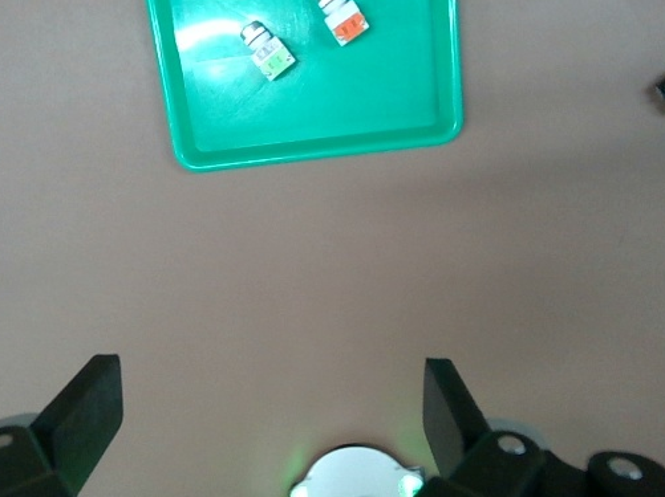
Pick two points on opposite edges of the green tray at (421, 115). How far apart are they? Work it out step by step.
Real size ~ 33.7 cm
Edge pixels: (157, 57), (458, 23)
Apparent size = sqrt((458 - 157)**2 + (57 - 23)**2) = 303 px
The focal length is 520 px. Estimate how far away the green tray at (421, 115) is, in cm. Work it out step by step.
Distance = focal length * real size / apparent size = 520 * 33.7 / 303 = 57.8 cm
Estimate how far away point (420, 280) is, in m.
0.661
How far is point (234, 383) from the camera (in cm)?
70.7
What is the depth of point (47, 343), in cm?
70.0
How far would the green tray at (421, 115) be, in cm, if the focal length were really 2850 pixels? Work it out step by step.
Distance = focal length * real size / apparent size = 2850 * 33.7 / 303 = 317.0 cm
